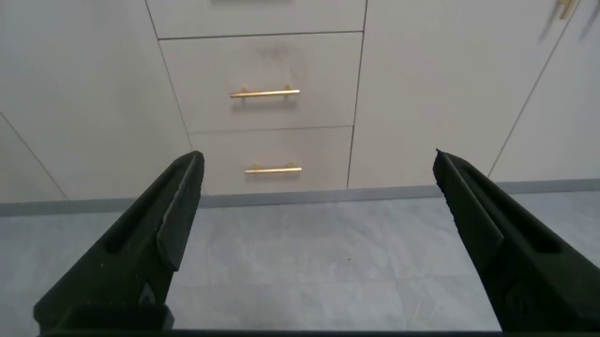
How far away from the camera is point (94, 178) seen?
849mm

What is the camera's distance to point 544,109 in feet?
2.514

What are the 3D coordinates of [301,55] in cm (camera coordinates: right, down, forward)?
(0.3, -23.3, 63.1)

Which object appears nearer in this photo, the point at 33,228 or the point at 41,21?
the point at 41,21

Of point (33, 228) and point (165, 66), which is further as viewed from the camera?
point (33, 228)

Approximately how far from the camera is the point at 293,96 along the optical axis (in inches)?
27.32

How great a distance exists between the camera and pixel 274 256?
86.0 centimetres

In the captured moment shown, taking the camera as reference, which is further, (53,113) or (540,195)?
(540,195)

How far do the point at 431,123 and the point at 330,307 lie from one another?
526mm

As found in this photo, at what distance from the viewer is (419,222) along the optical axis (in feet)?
3.009

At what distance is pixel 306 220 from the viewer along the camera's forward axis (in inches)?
36.89

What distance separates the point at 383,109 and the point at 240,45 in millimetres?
357

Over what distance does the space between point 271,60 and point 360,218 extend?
538mm

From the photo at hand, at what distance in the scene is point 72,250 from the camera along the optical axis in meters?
0.917

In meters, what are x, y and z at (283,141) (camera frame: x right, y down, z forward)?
(-0.041, -0.068, 0.783)

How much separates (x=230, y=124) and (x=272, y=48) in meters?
0.212

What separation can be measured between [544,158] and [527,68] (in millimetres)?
344

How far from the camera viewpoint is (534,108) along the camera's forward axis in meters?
0.760

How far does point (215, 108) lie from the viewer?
70.2 centimetres

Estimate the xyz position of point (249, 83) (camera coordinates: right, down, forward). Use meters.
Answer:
(-0.108, -0.185, 0.666)

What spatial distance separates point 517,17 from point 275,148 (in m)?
0.586
